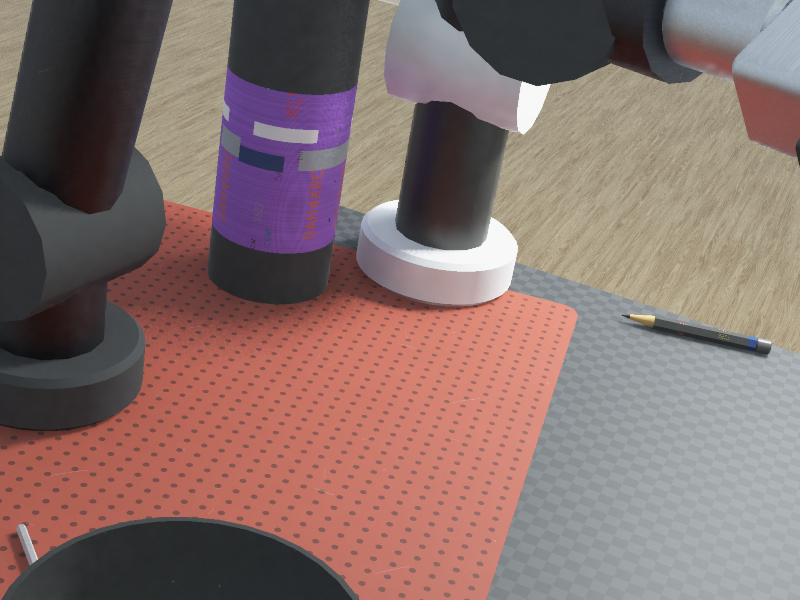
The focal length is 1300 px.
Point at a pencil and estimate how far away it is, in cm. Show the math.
Pixel: (704, 333)
Endpoints: (622, 315), (770, 347)
Span in the image = √((770 − 622)² + (347 − 315)²) = 151 px
Actual span ≈ 11.0 cm
Depth = focal length × actual span / span in the image = 1300 × 11.0 / 151 = 94.7 cm
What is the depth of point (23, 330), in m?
0.729
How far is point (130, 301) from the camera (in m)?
0.882
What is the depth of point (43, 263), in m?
0.677
